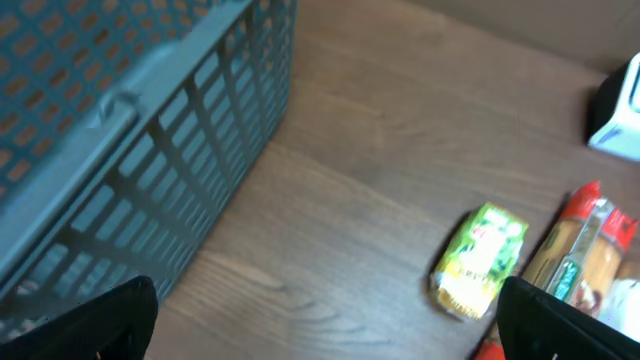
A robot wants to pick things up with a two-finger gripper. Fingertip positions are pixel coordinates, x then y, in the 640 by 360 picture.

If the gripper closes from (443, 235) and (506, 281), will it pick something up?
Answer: Yes

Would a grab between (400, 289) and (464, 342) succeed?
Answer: No

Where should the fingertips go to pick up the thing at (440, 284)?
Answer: [[439, 240], [503, 288]]

